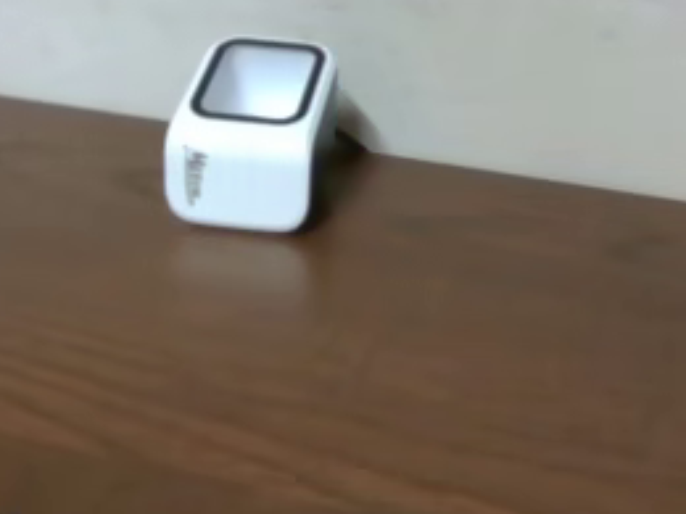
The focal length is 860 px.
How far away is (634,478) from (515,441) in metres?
0.052

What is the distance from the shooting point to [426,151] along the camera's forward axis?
63.6cm

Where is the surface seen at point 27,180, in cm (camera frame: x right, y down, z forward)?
(-20.4, -5.0, 59.3)

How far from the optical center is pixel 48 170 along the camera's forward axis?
61.1 centimetres

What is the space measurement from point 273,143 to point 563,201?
8.14 inches

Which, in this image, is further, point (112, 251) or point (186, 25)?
point (186, 25)

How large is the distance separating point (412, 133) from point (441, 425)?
1.009ft

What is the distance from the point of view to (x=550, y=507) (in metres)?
0.330

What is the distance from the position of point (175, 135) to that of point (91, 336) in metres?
0.142

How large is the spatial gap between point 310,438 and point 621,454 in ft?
0.441

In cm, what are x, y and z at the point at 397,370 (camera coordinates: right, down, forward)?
(2.7, 5.4, 41.1)

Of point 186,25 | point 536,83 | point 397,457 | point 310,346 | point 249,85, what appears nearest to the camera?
point 397,457

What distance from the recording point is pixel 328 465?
0.354 m

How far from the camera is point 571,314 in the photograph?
0.454 meters

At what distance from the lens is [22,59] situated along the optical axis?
28.29 inches

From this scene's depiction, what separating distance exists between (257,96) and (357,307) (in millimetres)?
161

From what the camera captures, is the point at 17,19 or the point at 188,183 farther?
the point at 17,19

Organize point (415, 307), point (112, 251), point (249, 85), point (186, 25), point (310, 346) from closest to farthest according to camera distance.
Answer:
1. point (310, 346)
2. point (415, 307)
3. point (112, 251)
4. point (249, 85)
5. point (186, 25)

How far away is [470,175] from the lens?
0.619m

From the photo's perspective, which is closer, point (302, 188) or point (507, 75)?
point (302, 188)

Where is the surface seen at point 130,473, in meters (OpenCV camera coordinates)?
(-0.082, 0.086, 0.352)

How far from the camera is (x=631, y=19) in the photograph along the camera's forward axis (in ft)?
1.791

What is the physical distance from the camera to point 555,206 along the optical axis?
0.576 m
